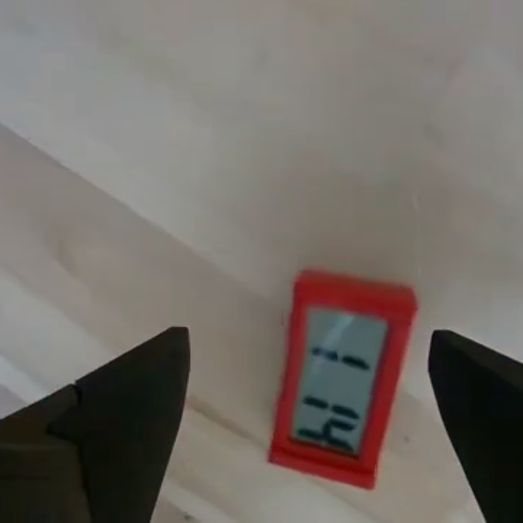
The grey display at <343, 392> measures 2.1 cm across.
